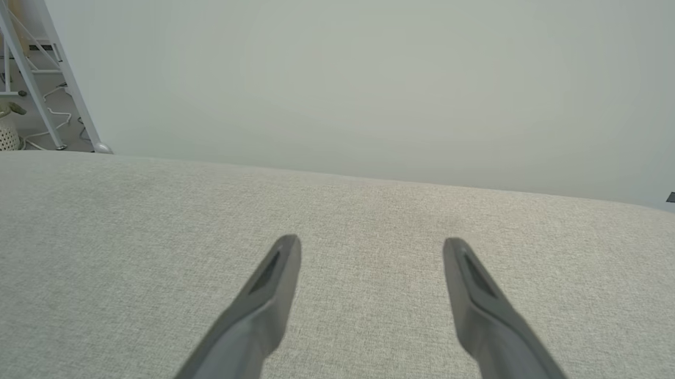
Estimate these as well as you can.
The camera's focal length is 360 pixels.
The distance from the camera to point (x=617, y=342) is 9.4 inches.
The distance from the camera to point (x=141, y=345) is 9.6 inches.
The distance from the camera to point (x=589, y=12) is 18.2 inches.
The distance from the camera to point (x=574, y=300) is 10.8 inches.
The distance from the camera to point (x=595, y=300) is 10.8 inches.
The distance from the camera to point (x=325, y=327) is 10.0 inches.
The z-distance from the camera to point (x=543, y=363) is 2.4 inches.
